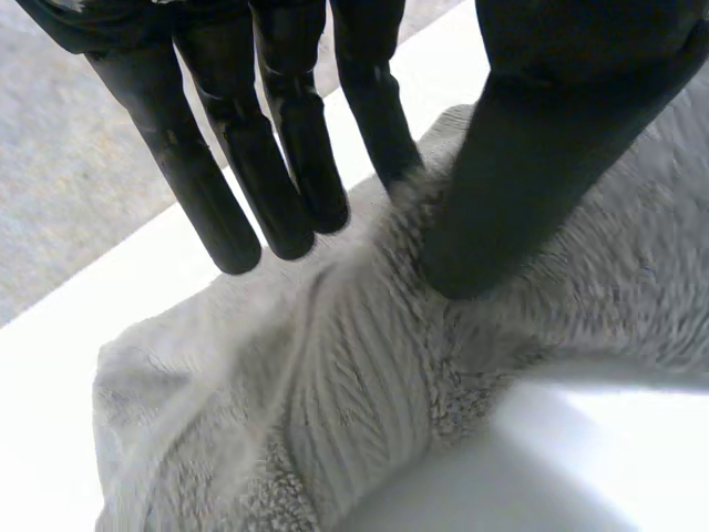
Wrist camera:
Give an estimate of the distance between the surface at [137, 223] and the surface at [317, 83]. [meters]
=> 0.370 m
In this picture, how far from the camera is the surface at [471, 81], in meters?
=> 0.565 m
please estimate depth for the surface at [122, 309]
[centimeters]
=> 49.5 cm
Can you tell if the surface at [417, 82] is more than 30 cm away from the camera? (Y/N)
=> Y
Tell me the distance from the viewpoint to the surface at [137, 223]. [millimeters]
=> 649 mm
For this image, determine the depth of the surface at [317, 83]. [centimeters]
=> 73.6 cm
